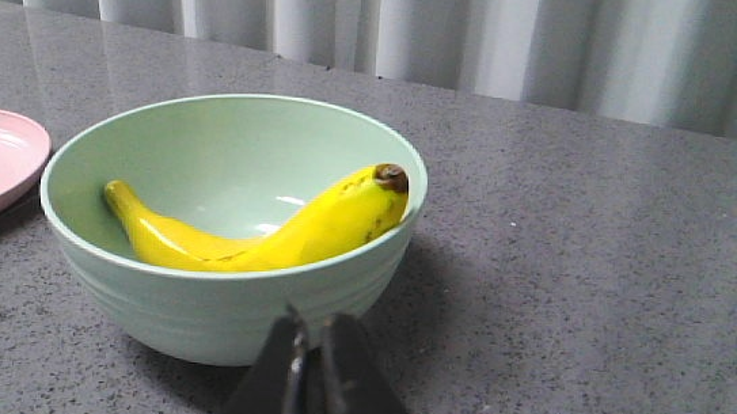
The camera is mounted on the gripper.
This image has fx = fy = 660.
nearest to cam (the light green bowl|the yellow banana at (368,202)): yellow banana
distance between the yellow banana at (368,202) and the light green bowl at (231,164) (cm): 16.0
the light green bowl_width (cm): 15.7
